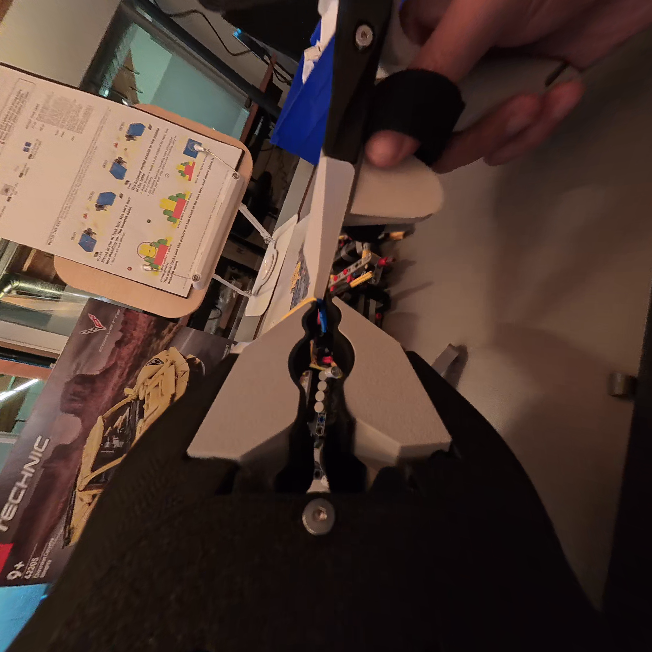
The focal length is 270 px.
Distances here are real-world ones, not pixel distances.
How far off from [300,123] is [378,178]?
0.458 metres

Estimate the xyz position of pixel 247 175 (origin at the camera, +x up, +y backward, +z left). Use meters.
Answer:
(0.271, -0.492, 0.142)

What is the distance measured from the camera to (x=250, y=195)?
2.316 metres

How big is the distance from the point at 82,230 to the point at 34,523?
42.6cm

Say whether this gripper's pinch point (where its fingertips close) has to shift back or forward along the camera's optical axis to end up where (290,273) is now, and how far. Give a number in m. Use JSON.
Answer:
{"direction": "forward", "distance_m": 0.326}

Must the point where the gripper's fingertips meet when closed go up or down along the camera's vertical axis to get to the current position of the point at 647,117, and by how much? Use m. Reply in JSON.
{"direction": "up", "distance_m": 0.083}

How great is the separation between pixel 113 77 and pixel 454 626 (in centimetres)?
505.3

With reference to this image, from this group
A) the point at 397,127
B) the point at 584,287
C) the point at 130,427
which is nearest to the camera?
the point at 397,127

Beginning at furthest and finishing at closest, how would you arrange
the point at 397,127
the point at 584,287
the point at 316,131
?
1. the point at 316,131
2. the point at 584,287
3. the point at 397,127

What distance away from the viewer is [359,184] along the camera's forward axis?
0.121m

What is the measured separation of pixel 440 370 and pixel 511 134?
122 mm

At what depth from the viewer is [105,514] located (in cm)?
5.3

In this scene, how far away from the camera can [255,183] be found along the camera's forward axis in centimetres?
234.8

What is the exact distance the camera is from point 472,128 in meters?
0.134

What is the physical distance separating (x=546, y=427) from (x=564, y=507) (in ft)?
0.099

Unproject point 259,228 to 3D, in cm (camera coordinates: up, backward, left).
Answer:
(21.3, -59.9, 14.6)

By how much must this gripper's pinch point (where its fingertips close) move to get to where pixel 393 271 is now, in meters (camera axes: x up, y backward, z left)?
(0.035, -0.096, -0.061)

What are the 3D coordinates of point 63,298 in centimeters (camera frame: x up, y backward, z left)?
(33.9, -339.4, 325.9)

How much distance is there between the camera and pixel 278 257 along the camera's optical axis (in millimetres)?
576

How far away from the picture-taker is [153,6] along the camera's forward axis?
557 millimetres

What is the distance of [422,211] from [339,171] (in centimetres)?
4.2

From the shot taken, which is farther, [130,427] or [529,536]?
[130,427]

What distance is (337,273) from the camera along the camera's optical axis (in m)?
0.299

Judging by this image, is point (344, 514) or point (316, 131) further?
point (316, 131)

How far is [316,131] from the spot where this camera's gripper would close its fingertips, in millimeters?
465

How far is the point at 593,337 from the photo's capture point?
0.387 feet
